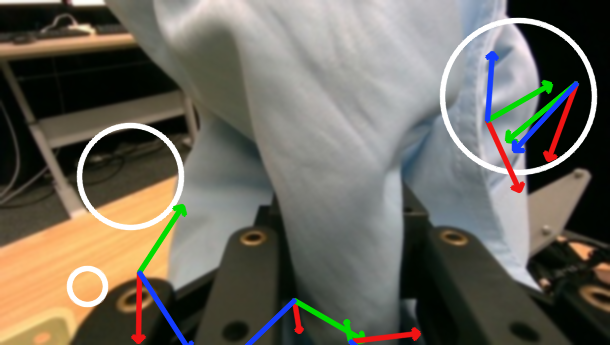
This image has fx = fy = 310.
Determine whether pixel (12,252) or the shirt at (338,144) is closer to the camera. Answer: The shirt at (338,144)
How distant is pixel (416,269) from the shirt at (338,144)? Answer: About 4 cm
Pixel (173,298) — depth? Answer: About 6 cm
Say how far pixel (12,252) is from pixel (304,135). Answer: About 51 cm
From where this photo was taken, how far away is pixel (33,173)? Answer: About 159 cm
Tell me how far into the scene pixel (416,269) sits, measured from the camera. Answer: About 8 cm
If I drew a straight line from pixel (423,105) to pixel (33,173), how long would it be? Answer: About 208 cm
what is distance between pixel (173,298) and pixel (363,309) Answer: About 4 cm
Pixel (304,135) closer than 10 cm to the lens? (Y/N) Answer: Y
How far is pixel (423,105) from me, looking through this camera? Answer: About 7 cm
